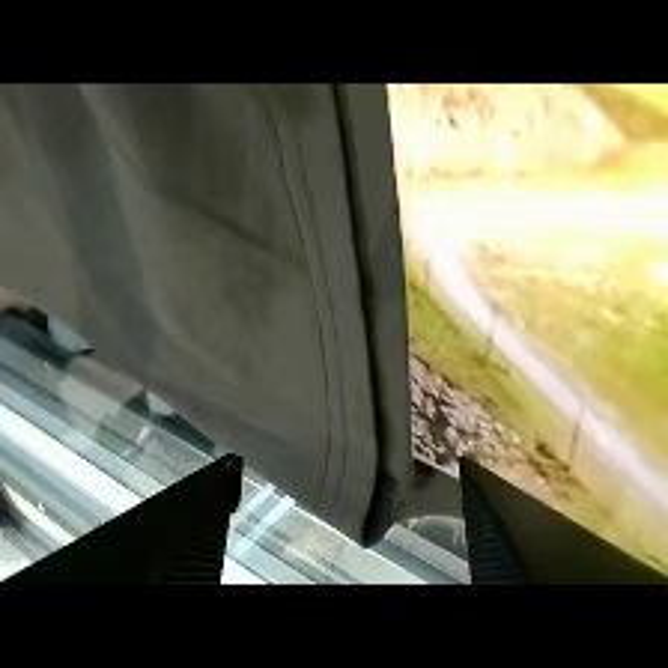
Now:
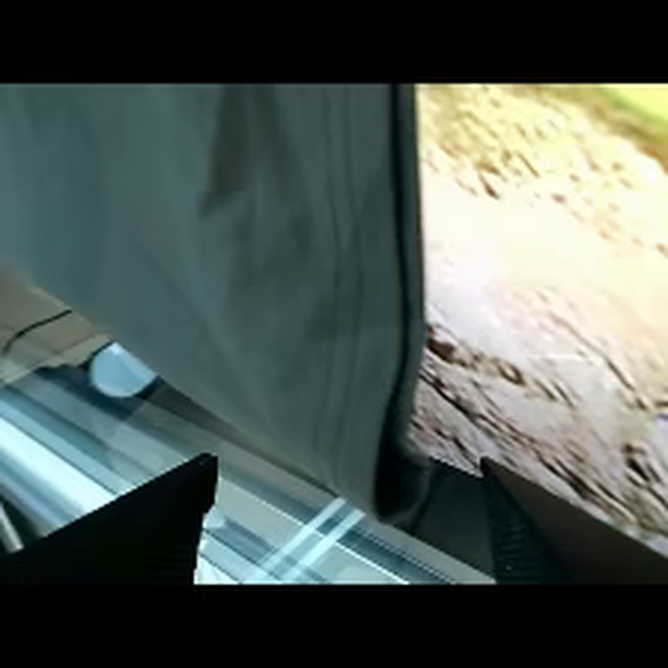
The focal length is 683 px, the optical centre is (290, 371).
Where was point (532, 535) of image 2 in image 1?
on the gripper
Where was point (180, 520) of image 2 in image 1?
on the gripper
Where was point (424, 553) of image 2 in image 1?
[436, 556]
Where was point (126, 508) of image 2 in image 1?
on the gripper
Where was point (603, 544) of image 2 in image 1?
on the gripper
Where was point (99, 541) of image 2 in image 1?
on the gripper
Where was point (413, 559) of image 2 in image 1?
[424, 560]
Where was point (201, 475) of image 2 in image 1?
on the gripper
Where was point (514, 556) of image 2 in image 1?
on the gripper
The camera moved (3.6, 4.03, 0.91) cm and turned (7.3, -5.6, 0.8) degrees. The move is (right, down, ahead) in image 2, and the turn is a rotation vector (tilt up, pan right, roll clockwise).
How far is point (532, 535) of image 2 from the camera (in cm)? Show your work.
Match in image 1: it moves with the camera, so can't triangulate
Depth ≈ 13.2 cm
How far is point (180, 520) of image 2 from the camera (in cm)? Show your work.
Match in image 1: it moves with the camera, so can't triangulate
Depth ≈ 14.2 cm
